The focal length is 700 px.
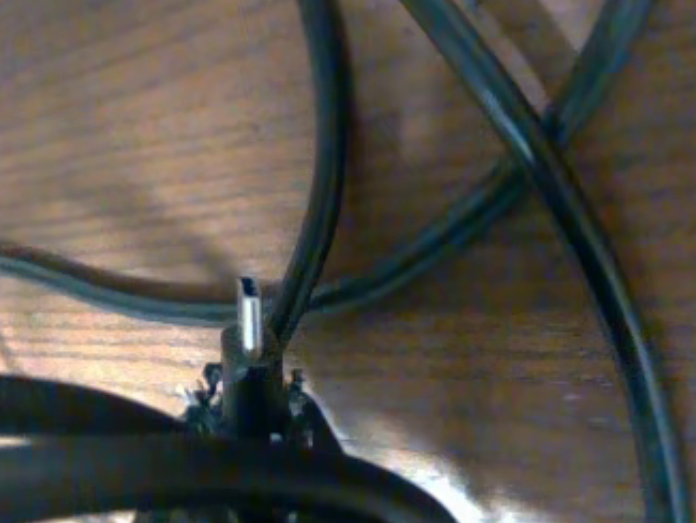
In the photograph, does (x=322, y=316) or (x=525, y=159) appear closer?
(x=525, y=159)

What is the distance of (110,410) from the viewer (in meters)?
0.076

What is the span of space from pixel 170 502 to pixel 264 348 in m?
0.029

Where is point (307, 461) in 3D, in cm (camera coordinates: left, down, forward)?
(0.5, 2.1, 7.5)

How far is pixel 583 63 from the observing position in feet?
0.272

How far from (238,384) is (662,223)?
52 mm

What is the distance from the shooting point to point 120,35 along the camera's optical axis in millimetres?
117

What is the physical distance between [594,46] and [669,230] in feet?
0.073

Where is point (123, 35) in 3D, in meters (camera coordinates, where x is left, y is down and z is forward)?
(0.040, -0.040, 0.116)

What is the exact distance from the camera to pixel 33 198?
0.137m

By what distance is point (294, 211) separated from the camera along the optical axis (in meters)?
0.106

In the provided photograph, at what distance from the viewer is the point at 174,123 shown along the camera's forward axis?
0.375 feet

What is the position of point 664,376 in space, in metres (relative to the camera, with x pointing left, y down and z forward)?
(-0.035, 0.013, 0.087)

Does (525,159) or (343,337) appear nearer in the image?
(525,159)

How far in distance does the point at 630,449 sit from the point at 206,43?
0.082m

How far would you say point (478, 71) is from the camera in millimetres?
87

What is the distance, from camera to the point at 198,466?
2.54 inches

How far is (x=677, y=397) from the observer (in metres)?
0.087

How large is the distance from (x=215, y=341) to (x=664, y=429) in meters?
0.067
